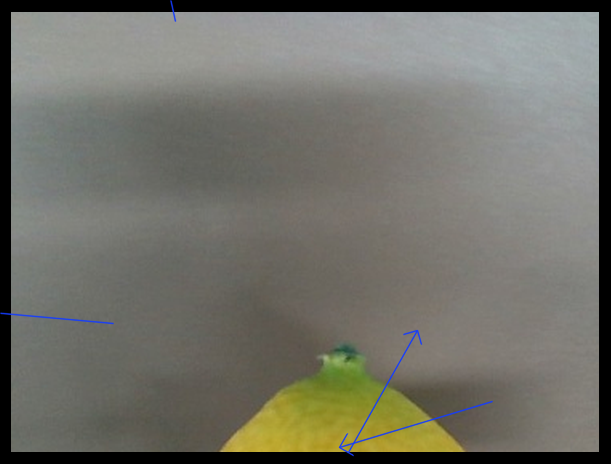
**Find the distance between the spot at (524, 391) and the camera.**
From the viewpoint of this photo, the spot at (524, 391) is 0.185 meters away.

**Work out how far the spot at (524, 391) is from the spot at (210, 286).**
Measured point to point, the spot at (524, 391) and the spot at (210, 286) are 0.103 meters apart.

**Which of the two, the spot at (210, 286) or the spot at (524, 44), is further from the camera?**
Looking at the spot at (210, 286) and the spot at (524, 44), the one further back is the spot at (210, 286).

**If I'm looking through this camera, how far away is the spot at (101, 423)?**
The spot at (101, 423) has a depth from the camera of 0.209 meters.

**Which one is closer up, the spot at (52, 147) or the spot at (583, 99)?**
Of the spot at (52, 147) and the spot at (583, 99), the camera is closer to the spot at (583, 99).

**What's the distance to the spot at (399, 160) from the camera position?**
The camera is separated from the spot at (399, 160) by 0.177 meters.

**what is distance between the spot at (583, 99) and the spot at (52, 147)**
The segment joining the spot at (583, 99) and the spot at (52, 147) has a length of 0.151 meters.

